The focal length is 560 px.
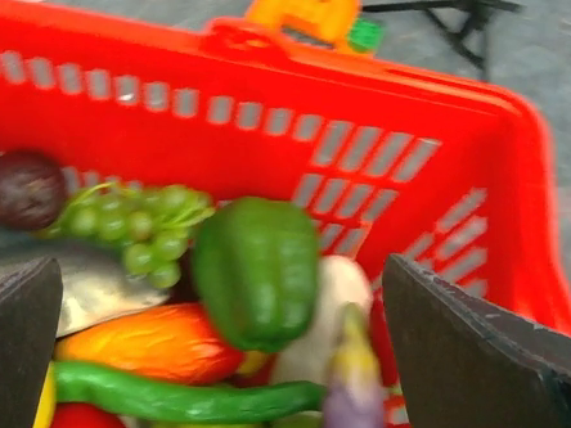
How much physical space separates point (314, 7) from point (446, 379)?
1.674ft

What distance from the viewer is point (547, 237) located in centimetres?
24.0

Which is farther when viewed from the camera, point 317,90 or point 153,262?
point 153,262

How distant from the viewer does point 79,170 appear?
0.35 m

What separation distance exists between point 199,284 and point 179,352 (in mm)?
41

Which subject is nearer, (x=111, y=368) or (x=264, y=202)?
(x=111, y=368)

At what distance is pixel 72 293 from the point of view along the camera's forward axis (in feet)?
1.03

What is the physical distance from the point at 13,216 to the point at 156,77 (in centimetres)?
12.5

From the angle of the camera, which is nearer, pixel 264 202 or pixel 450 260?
pixel 450 260

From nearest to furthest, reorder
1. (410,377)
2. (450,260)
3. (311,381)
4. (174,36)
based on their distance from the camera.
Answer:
(410,377) → (174,36) → (450,260) → (311,381)

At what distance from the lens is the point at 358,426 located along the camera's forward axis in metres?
0.27

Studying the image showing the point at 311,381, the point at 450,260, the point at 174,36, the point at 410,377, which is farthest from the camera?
the point at 311,381

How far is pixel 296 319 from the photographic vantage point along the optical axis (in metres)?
0.31

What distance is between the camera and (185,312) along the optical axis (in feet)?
1.10

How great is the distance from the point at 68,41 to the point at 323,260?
0.651 ft

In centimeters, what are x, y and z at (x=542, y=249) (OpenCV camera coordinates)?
(10.3, 1.4, 23.7)

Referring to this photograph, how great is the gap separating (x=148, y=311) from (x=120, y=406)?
0.195 feet

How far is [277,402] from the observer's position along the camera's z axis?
1.016 ft

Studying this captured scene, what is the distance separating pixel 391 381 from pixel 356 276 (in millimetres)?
68

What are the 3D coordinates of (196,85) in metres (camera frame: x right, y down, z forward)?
(-0.045, -0.064, 0.272)

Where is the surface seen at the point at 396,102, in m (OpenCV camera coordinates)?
(0.052, -0.053, 0.269)

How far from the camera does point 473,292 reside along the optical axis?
262 millimetres

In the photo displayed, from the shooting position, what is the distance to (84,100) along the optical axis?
294mm
